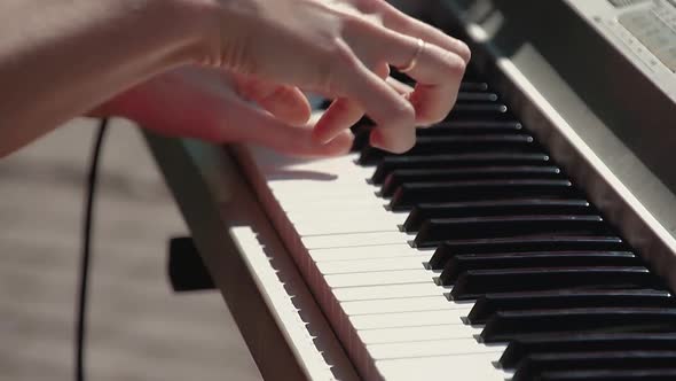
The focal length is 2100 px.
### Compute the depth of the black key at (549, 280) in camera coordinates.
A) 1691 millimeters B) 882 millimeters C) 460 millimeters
B

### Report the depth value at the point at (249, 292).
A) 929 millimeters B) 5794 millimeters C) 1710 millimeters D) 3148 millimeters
A

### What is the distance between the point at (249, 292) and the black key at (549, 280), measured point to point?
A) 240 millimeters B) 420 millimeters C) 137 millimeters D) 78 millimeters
C

